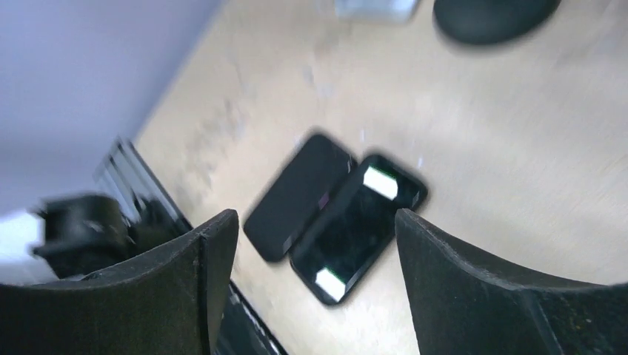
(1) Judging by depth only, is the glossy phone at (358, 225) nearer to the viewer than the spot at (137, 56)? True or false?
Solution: True
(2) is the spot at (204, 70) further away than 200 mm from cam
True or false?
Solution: True
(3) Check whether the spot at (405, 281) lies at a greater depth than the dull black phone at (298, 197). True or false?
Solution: False
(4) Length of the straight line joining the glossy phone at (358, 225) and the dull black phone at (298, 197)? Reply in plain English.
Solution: The estimated distance from the dull black phone at (298, 197) to the glossy phone at (358, 225) is 7.8 cm.
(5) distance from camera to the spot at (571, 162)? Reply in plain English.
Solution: The distance from the camera to the spot at (571, 162) is 24.6 cm.
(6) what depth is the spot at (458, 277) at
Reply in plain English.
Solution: The range from the camera to the spot at (458, 277) is 8.3 cm.
